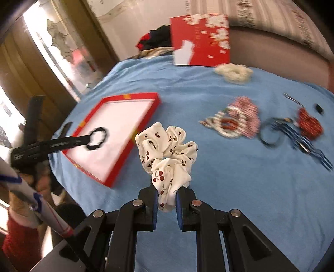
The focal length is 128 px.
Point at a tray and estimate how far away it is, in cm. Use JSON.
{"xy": [110, 139], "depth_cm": 31.1}
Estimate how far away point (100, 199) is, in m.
0.227
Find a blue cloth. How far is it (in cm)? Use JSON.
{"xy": [229, 188], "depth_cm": 17.5}
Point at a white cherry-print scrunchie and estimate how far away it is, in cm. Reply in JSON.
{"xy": [167, 150], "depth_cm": 12.3}
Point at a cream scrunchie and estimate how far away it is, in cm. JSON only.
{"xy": [234, 72], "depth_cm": 30.6}
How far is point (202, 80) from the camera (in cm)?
35.5
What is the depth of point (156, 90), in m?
0.385
